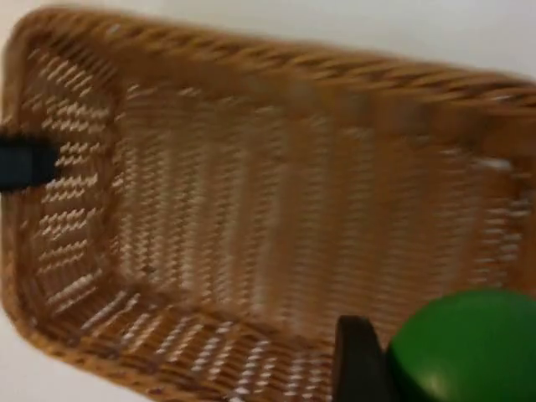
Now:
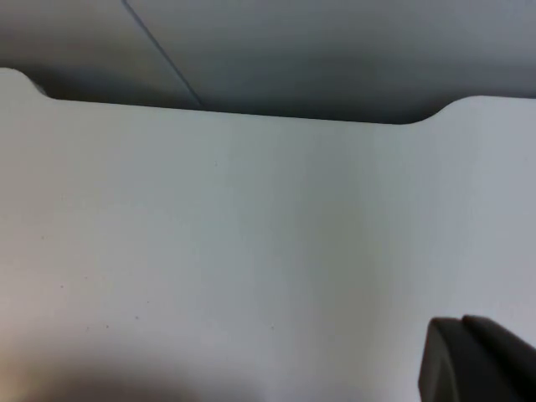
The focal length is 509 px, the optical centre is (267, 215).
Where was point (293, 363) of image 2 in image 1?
out of view
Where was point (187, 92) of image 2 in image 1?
out of view
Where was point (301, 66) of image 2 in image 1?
out of view
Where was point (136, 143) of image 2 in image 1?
out of view
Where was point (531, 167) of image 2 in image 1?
out of view
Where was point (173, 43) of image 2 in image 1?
out of view
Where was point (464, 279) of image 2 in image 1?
out of view
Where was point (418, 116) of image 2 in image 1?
out of view
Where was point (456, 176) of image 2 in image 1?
out of view
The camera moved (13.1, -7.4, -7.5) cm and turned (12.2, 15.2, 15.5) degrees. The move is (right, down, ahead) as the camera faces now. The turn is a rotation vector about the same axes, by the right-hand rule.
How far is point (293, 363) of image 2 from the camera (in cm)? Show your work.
In image 1: out of view, so can't triangulate
Depth by eye ≈ 40.5 cm
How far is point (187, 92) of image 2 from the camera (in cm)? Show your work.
In image 1: out of view, so can't triangulate
Depth by eye ≈ 57.1 cm
